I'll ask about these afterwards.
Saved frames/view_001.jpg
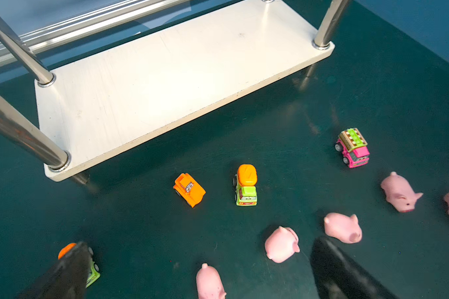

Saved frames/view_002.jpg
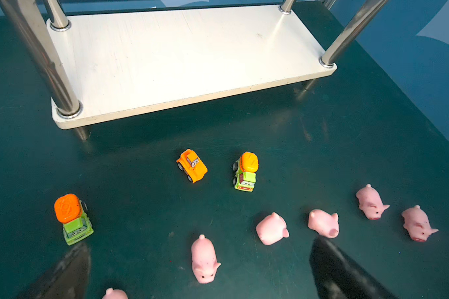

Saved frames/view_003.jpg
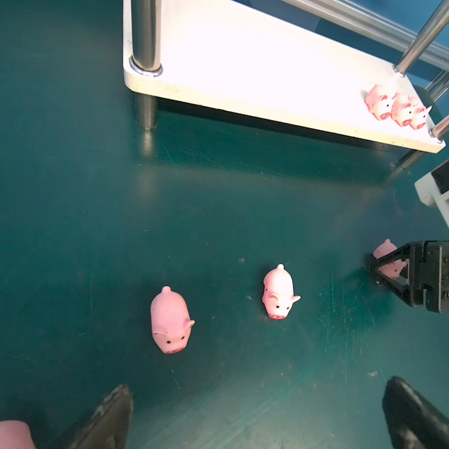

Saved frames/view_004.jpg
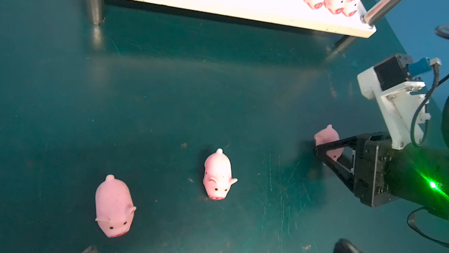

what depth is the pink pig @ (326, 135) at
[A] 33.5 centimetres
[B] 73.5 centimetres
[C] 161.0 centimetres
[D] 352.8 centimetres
[A] 33.5 centimetres
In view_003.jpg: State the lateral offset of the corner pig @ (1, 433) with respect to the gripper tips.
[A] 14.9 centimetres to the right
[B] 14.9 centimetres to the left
[B] 14.9 centimetres to the left
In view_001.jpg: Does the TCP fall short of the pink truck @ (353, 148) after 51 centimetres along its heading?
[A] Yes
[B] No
[B] No
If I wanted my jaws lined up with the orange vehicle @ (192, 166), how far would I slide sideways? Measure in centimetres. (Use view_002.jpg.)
0.7 centimetres to the left.
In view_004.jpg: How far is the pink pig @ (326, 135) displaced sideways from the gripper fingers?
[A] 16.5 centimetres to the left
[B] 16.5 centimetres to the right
[B] 16.5 centimetres to the right
